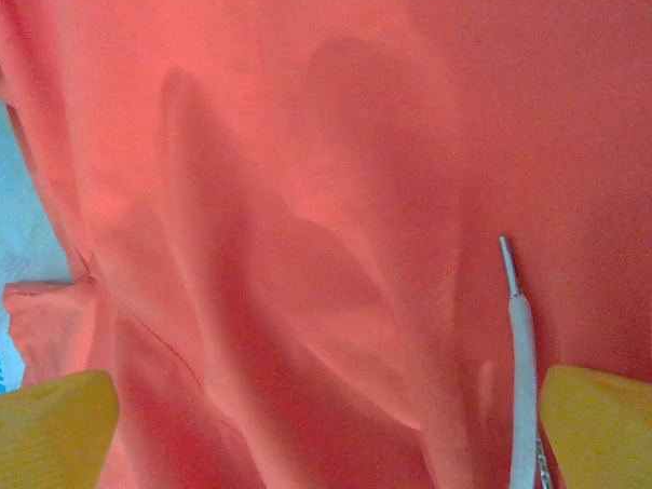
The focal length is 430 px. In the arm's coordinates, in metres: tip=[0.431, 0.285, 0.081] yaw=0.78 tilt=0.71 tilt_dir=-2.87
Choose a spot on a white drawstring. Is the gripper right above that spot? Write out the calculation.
White drawstring: pixel (523, 349)
Spot straight below the gripper: (437, 315)
Offset right in the picture ≈ 0.028 m
Offset up in the picture ≈ -0.003 m
Picture right, in the arm's axes = (cos(yaw), sin(yaw)) = (cos(0.78), sin(0.78)) = (0.711, 0.703)
Picture up, in the arm's axes = (-sin(yaw), cos(yaw)) = (-0.703, 0.711)
Move = offset right × picture right + offset up × picture up = 0.028 × (0.711, 0.703) + (-0.003) × (-0.703, 0.711) = (0.022, 0.018) m
Goal = tip + move = (0.431, 0.285) + (0.022, 0.018) = (0.453, 0.303) m
Distance to move = √(0.022² + 0.018²) = 0.028 m
Lined up (within 0.02 m)? 0.028 ≥ 0.02, so no
